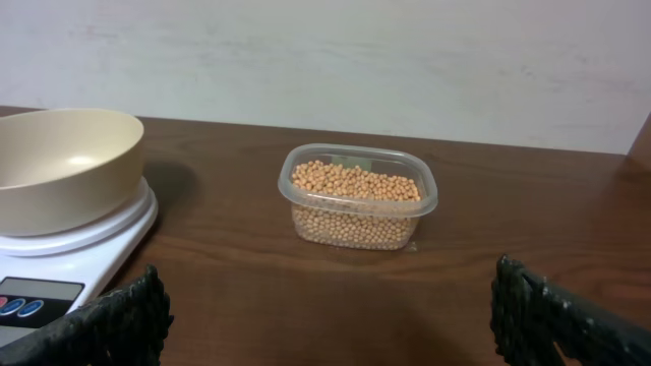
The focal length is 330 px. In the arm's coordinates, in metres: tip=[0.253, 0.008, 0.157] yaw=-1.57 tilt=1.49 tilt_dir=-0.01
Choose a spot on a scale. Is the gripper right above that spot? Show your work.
Scale: pixel (59, 265)
Spot straight below the gripper: below the picture
Gap right in the picture: about -0.219 m
Gap up in the picture: about 0.143 m
Picture right, in the arm's axes = (cos(yaw), sin(yaw)) = (cos(-1.57), sin(-1.57)) = (0.001, -1.000)
Picture up, in the arm's axes = (-sin(yaw), cos(yaw)) = (1.000, 0.001)
Move = gap right * picture right + gap up * picture up = -0.219 * (0.001, -1.000) + 0.143 * (1.000, 0.001) = (0.143, 0.219) m
New position = tip + move = (0.253, 0.008) + (0.143, 0.219) = (0.396, 0.227) m
Distance to move = sqrt(0.143^2 + 0.219^2) = 0.262 m
Lined up (within 0.02 m)? 0.262 >= 0.02, so no
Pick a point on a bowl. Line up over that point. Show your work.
Bowl: pixel (71, 148)
Spot straight below the gripper: below the picture
Gap right in the picture: about -0.281 m
Gap up in the picture: about 0.274 m
Picture right, in the arm's axes = (cos(yaw), sin(yaw)) = (cos(-1.57), sin(-1.57)) = (0.001, -1.000)
Picture up, in the arm's axes = (-sin(yaw), cos(yaw)) = (1.000, 0.001)
Move = gap right * picture right + gap up * picture up = -0.281 * (0.001, -1.000) + 0.274 * (1.000, 0.001) = (0.274, 0.281) m
New position = tip + move = (0.253, 0.008) + (0.274, 0.281) = (0.527, 0.289) m
Distance to move = sqrt(0.274^2 + 0.281^2) = 0.392 m
Lined up already (within 0.02 m)? 0.392 >= 0.02, so no
